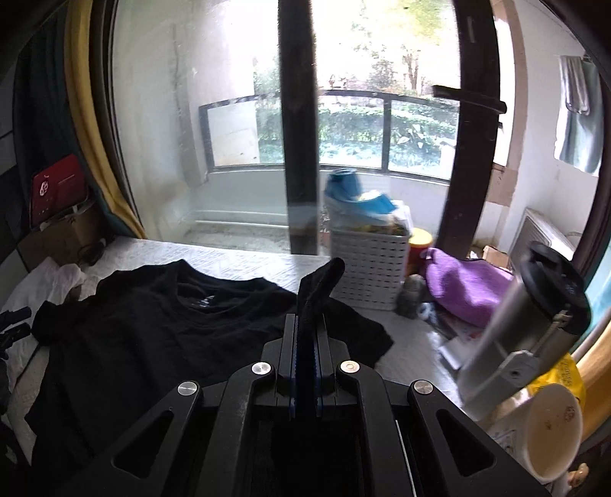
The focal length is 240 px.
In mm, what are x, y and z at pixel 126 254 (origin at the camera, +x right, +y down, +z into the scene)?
(-430, -18, 453)

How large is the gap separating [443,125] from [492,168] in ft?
0.36

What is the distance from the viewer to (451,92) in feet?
0.68

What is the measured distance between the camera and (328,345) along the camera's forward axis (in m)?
0.09

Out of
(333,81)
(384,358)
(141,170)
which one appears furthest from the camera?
(141,170)

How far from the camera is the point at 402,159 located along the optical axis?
356 mm

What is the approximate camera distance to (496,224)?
148.7 cm

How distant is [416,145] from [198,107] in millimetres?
412

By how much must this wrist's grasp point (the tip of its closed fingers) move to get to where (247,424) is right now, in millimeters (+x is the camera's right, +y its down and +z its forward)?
(-15, 5, -80)

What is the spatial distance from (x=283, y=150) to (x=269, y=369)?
16.02 inches

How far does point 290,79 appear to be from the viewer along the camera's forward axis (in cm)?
30.7

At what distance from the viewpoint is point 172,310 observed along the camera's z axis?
1.025ft

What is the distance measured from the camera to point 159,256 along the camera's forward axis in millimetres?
446

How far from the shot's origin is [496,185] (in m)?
1.29

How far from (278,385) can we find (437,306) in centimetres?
28.4

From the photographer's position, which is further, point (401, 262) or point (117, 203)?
point (117, 203)

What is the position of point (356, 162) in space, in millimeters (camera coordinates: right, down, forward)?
(94, -177, 382)

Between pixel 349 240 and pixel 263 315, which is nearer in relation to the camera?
pixel 349 240

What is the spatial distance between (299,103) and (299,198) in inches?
7.29

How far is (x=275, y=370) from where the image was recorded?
7.5cm

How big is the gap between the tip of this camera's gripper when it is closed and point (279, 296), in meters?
0.19

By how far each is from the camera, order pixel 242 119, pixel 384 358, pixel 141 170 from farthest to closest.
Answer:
1. pixel 141 170
2. pixel 242 119
3. pixel 384 358

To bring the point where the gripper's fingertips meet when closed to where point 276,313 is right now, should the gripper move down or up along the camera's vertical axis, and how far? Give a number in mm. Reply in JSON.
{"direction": "down", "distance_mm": 31}

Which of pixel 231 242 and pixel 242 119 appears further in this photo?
pixel 231 242

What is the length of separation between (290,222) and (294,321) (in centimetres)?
40.3

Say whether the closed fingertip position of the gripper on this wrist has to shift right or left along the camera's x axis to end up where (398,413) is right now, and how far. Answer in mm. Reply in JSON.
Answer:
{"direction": "right", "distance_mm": 29}

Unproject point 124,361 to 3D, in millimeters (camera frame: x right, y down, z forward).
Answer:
(-246, 136, 233)
